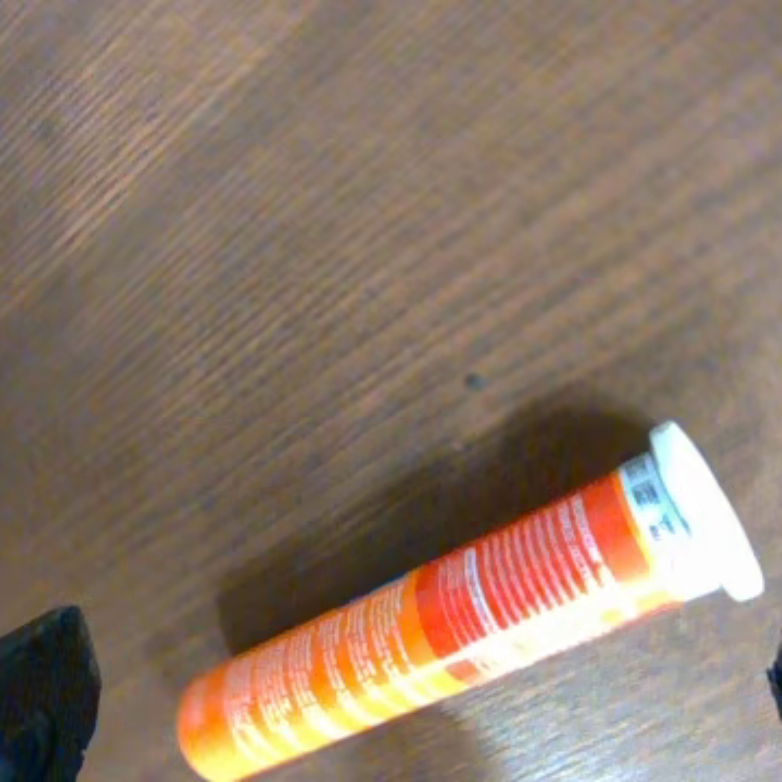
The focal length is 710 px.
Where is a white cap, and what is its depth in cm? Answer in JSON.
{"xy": [685, 470], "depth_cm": 12.9}
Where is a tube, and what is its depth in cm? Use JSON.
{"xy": [637, 544], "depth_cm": 12.7}
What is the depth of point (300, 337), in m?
0.178
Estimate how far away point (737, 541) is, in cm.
13.0
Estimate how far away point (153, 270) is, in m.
0.187
